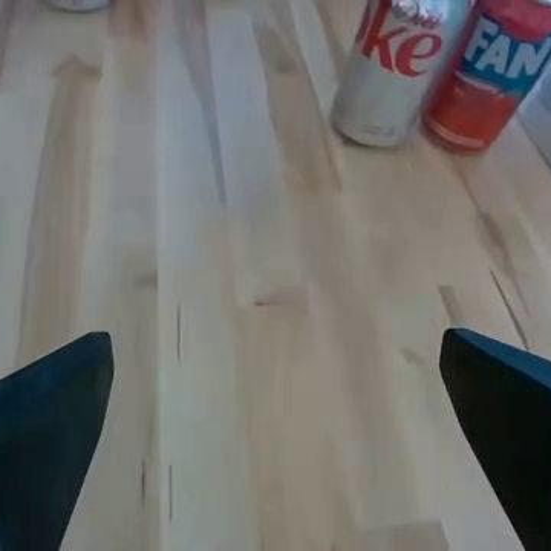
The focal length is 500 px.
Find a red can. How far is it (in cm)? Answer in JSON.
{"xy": [522, 28], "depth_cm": 31.5}
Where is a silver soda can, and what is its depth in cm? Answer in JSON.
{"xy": [409, 31], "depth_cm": 31.0}
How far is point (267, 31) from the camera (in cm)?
47.2
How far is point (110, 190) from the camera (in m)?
0.33
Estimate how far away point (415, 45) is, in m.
0.32
